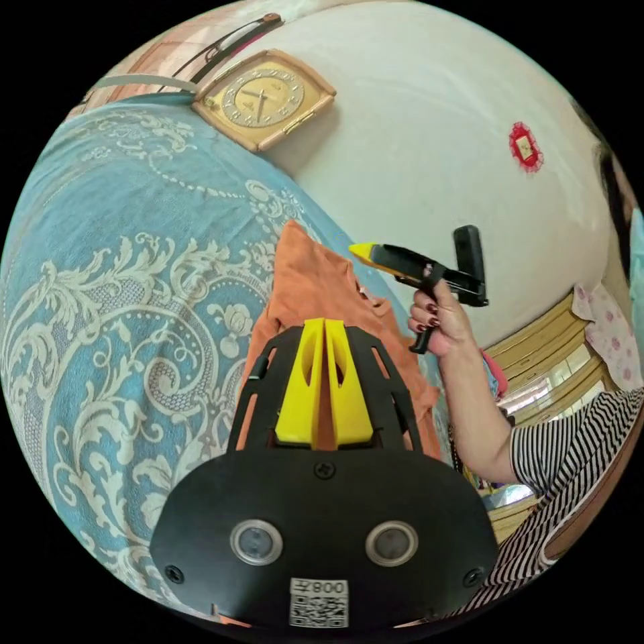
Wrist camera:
3D distance between the spot at (354, 296) and the spot at (257, 255): 376 millimetres
greater camera distance (the spot at (265, 176), the spot at (179, 306)): the spot at (265, 176)
3D distance between the spot at (446, 250) and the spot at (265, 176): 1260 millimetres
more distant: the spot at (354, 296) or the spot at (251, 314): the spot at (354, 296)
the spot at (360, 231) / the spot at (251, 314) distance: 1061 millimetres
the spot at (257, 255) distance to camera: 362 millimetres
camera range to the spot at (360, 231): 1093 millimetres
